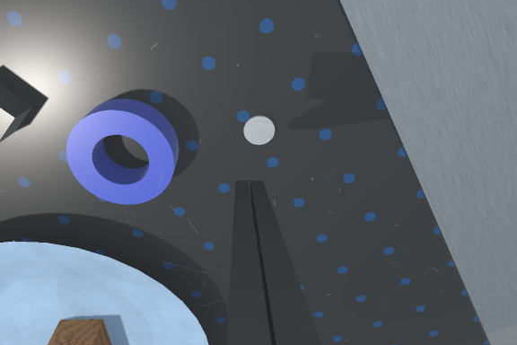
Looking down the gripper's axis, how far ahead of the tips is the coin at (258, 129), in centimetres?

approximately 4.2 centimetres

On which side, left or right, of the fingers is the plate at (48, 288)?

left

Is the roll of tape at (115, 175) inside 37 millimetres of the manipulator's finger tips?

no

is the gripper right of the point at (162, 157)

yes

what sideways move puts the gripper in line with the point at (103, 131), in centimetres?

7.7 centimetres to the left

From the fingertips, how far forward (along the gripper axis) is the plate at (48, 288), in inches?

approximately 1.6 inches

